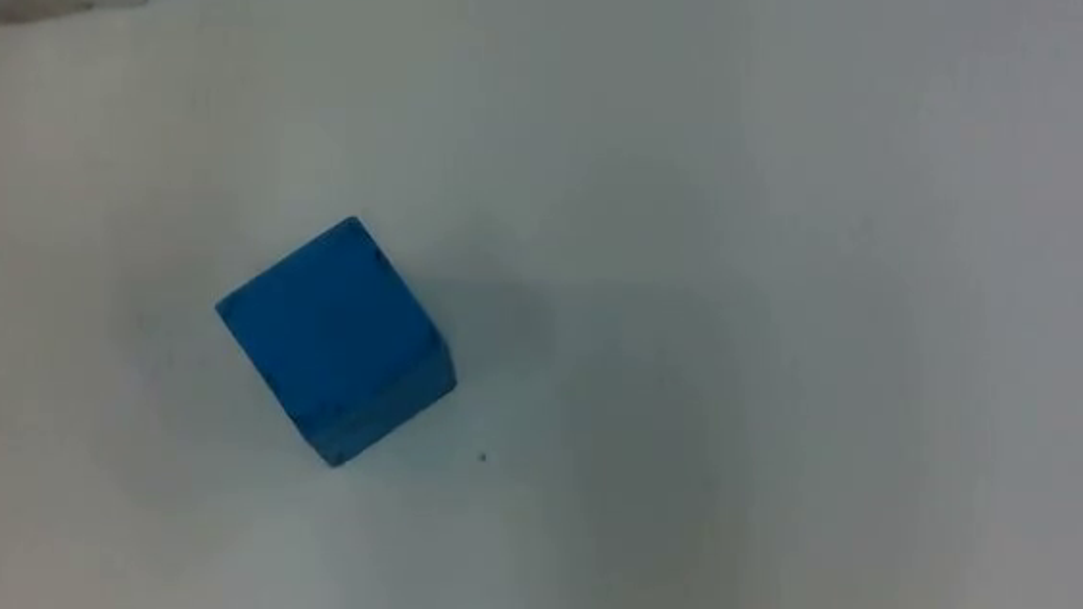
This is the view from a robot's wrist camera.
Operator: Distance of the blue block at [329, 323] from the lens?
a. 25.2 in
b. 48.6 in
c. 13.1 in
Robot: c. 13.1 in
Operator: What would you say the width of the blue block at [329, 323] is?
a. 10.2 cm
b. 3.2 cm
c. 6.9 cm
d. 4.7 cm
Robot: d. 4.7 cm
